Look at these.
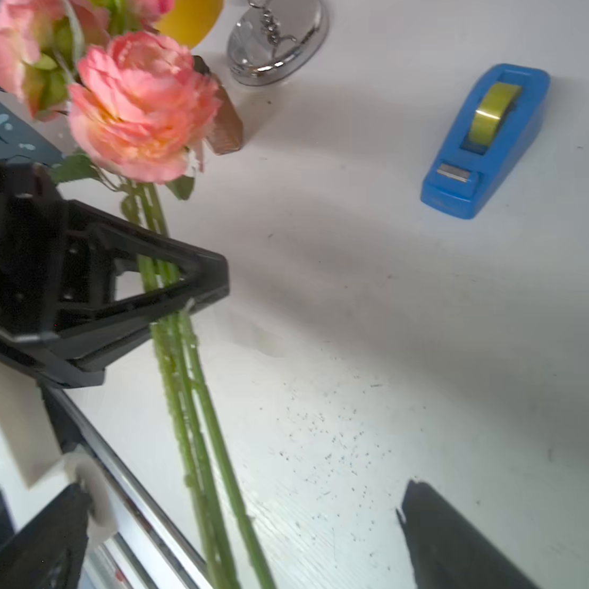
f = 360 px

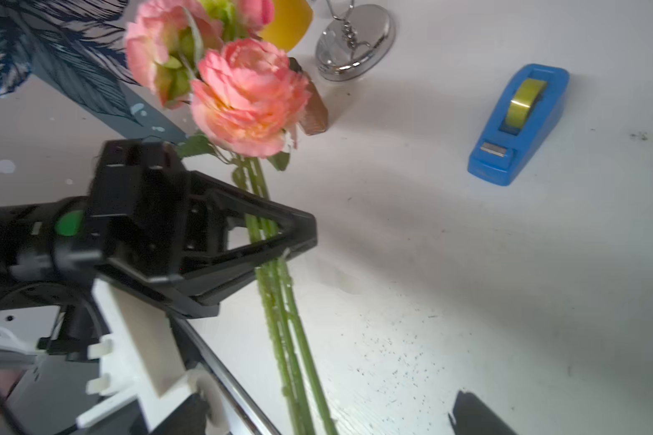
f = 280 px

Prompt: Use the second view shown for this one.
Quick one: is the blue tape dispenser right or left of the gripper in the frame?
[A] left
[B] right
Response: [B]

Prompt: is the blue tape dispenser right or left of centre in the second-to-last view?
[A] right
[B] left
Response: [A]

